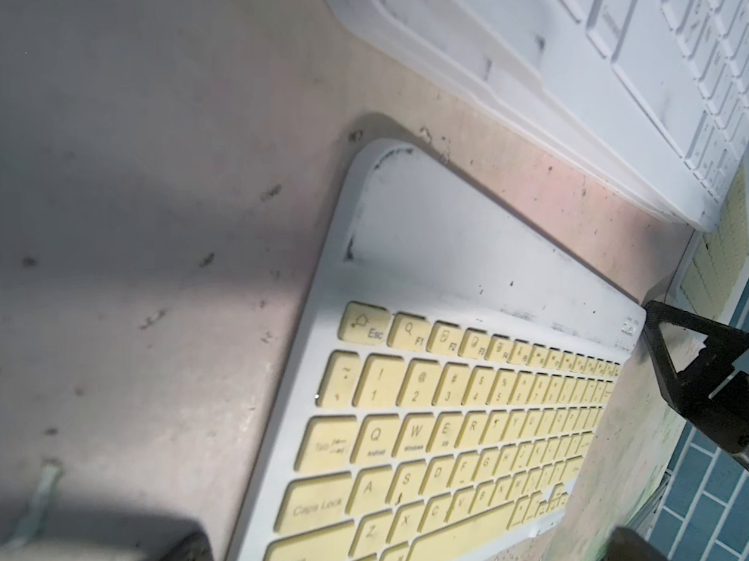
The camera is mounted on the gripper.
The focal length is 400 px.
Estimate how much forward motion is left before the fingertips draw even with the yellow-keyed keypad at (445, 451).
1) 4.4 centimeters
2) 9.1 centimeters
1

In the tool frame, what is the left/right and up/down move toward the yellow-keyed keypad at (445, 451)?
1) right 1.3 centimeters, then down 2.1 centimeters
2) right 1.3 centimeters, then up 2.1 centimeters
1

